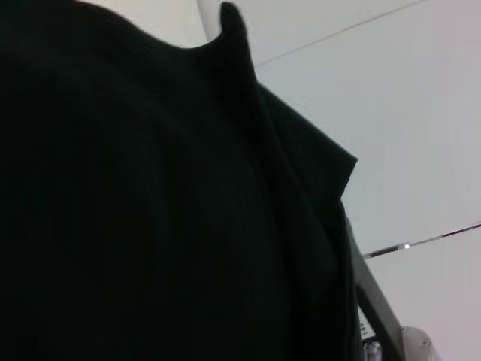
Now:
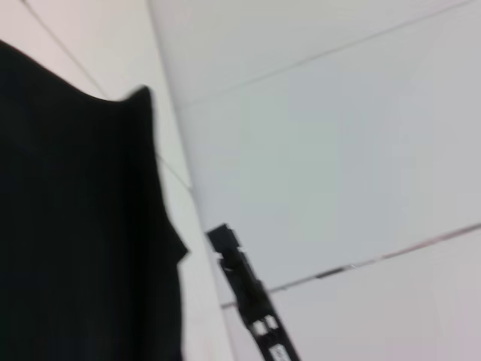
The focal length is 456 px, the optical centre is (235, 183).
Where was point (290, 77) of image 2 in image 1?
[349, 47]
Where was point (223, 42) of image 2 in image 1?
[277, 12]
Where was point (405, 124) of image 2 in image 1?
[475, 97]
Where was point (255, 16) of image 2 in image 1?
out of view
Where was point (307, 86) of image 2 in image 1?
[367, 58]
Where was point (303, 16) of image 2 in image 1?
out of view
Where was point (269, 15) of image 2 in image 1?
out of view
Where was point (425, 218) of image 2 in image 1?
out of view
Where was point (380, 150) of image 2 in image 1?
[447, 126]
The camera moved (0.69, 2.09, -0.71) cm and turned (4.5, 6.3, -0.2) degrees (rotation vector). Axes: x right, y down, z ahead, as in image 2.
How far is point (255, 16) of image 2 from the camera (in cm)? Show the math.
Match in image 1: out of view, so can't triangulate
Depth: about 79.3 cm
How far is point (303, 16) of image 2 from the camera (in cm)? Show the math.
Match in image 1: out of view, so can't triangulate
Depth: about 77.4 cm
